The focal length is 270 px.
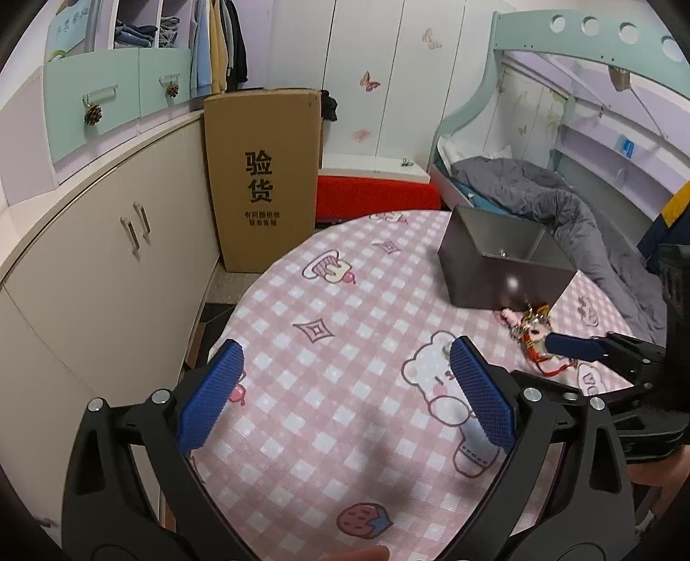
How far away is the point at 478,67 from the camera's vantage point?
1.212m

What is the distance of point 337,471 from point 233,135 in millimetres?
1004

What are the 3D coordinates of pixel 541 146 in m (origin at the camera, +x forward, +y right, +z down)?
(1.566, 1.572, -0.969)

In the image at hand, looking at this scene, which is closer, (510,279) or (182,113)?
(510,279)

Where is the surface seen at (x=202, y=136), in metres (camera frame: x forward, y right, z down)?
(0.820, -0.549, -0.498)

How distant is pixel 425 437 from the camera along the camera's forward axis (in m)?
0.149

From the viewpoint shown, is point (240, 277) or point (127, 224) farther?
point (240, 277)

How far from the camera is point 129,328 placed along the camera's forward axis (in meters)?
0.473

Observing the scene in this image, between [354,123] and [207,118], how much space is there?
3.185 feet

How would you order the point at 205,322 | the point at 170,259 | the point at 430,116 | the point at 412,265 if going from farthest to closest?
the point at 430,116 → the point at 205,322 → the point at 170,259 → the point at 412,265

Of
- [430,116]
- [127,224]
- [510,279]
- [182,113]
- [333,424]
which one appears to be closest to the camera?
[333,424]

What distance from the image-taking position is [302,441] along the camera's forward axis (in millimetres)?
142

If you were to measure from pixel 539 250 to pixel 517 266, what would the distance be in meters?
0.123

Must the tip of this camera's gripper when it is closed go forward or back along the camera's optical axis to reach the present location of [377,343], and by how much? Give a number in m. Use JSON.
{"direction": "forward", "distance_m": 0.079}

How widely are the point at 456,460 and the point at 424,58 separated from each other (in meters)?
1.802

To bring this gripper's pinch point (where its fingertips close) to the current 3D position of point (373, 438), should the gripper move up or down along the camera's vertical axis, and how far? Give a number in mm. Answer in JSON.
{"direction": "down", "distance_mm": 78}

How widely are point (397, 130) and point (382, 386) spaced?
167.5cm

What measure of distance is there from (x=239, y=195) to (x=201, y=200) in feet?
0.519

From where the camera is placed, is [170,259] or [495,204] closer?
[170,259]

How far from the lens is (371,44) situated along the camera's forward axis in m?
1.140

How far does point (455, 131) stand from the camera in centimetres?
151.5

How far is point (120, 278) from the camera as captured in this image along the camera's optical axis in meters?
0.450

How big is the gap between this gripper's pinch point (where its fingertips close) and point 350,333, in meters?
0.085

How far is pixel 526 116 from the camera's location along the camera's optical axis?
4.648 feet

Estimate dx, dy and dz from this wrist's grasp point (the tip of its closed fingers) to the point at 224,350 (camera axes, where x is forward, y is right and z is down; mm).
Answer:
(-36, -49, -1)

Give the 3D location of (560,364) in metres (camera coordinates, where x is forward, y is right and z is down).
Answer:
(0.195, 0.220, 0.100)

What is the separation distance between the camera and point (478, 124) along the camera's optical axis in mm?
1483
